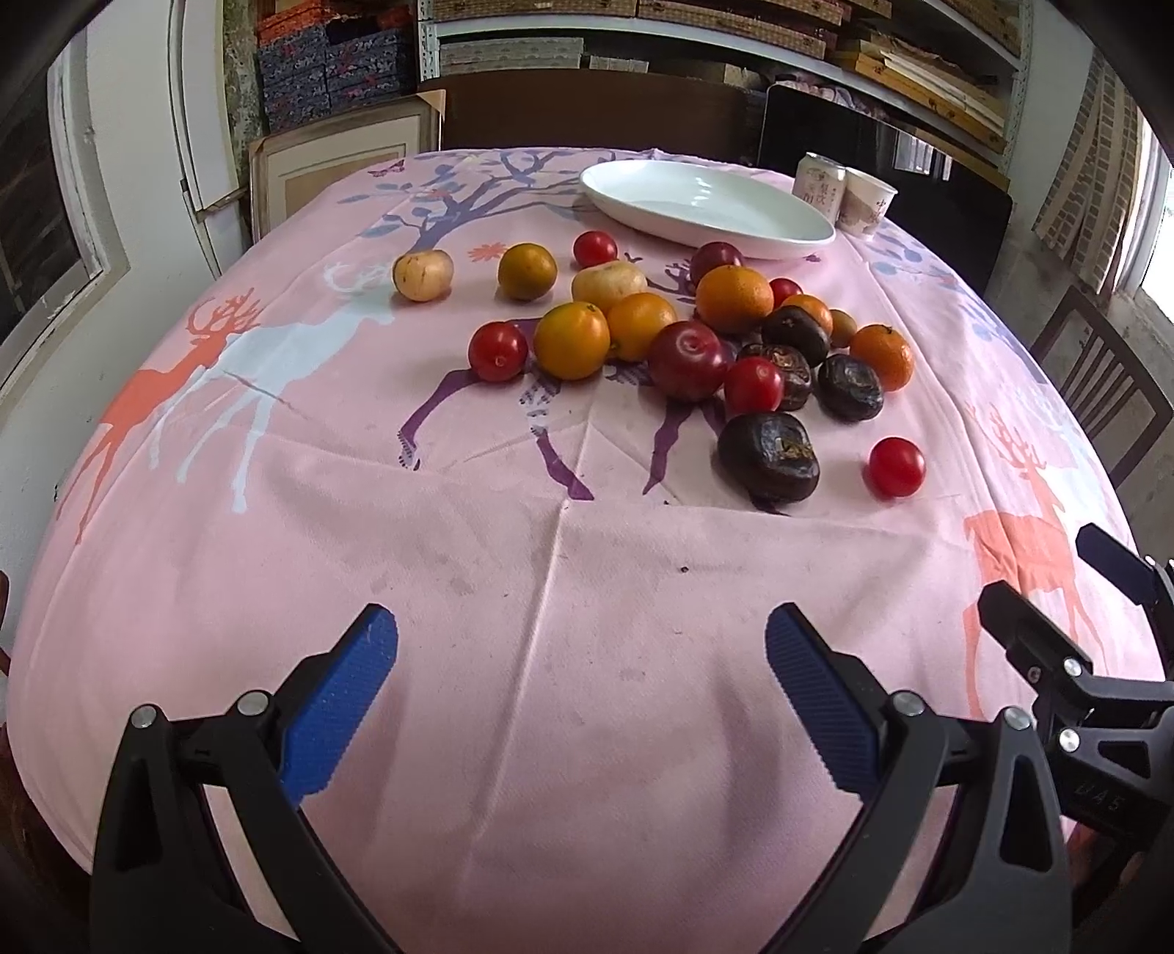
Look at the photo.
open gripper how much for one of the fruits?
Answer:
3.8 centimeters
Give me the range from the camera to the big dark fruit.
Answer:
17.1 centimeters
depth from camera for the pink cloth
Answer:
15.3 centimeters
